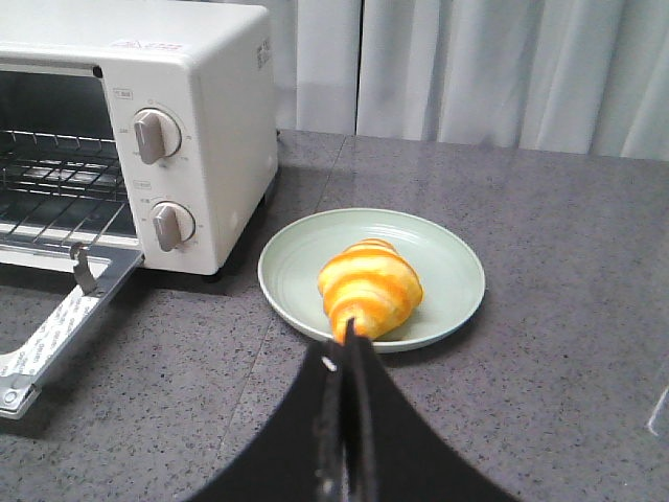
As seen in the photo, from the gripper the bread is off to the right.
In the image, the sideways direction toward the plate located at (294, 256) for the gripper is left.
